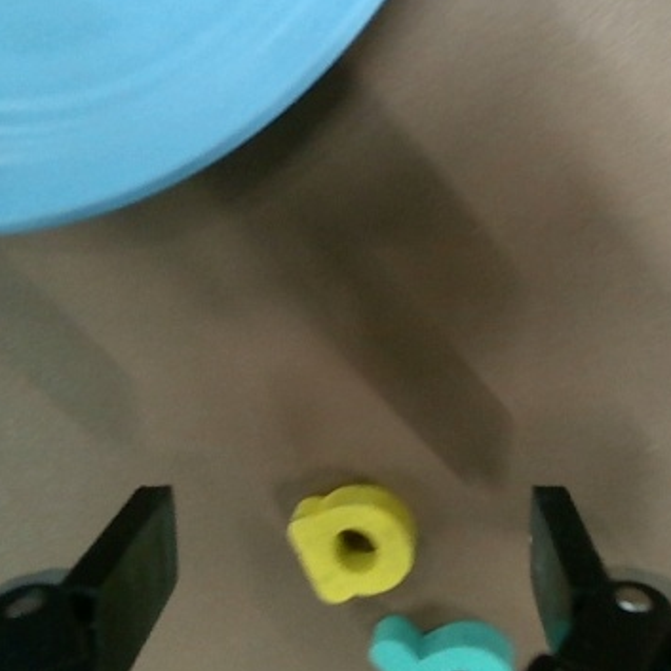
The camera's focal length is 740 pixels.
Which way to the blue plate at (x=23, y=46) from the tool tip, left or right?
left
